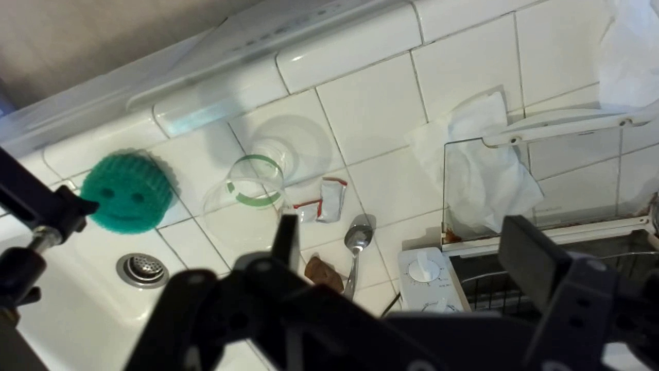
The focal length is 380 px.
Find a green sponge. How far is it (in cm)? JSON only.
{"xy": [126, 184], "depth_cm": 44.0}
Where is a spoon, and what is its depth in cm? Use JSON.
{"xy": [358, 238], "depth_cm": 52.1}
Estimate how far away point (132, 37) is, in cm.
130.0
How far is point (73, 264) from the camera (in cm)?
82.7
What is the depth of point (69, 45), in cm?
130.6
